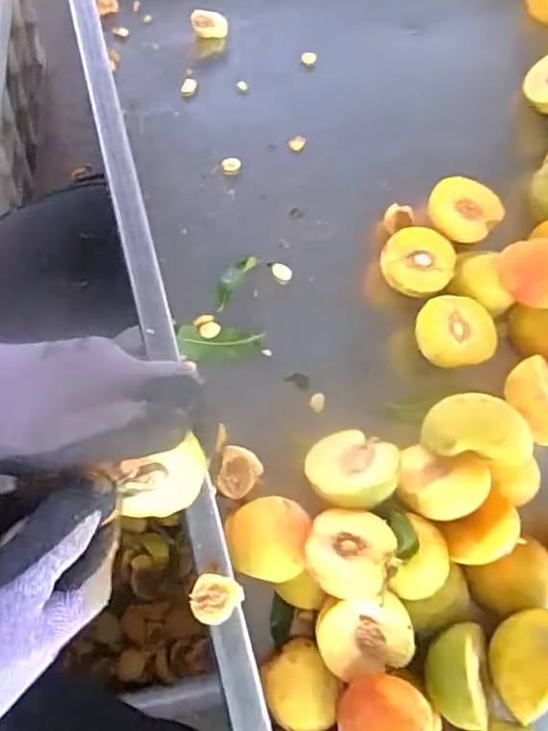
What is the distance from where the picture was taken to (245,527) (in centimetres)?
42.4

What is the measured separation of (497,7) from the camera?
2.103 feet

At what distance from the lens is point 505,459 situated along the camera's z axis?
43.7cm

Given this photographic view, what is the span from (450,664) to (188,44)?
53.5 cm

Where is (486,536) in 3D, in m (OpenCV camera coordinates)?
(0.131, 0.110, 0.440)

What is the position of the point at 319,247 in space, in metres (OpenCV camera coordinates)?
(0.031, -0.100, 0.528)

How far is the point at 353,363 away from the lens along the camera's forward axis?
50.6 centimetres

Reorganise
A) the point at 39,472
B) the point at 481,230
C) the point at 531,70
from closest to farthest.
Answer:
the point at 39,472
the point at 481,230
the point at 531,70

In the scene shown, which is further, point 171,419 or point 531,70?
point 531,70

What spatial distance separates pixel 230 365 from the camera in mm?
480

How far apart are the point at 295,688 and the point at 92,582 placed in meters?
0.20

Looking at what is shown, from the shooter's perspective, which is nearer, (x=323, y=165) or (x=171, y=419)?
(x=171, y=419)

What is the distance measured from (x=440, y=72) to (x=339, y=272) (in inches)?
8.86

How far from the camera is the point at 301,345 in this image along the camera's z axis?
498 millimetres

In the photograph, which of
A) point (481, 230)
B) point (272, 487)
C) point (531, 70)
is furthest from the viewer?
point (531, 70)

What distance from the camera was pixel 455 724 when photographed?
0.41m

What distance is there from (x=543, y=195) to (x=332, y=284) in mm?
184

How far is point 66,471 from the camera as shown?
0.27 m

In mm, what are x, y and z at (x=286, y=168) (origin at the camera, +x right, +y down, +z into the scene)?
(4, -173, 542)

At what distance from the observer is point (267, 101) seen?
0.56 metres

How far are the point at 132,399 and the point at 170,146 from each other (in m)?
0.33

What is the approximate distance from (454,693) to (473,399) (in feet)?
0.60
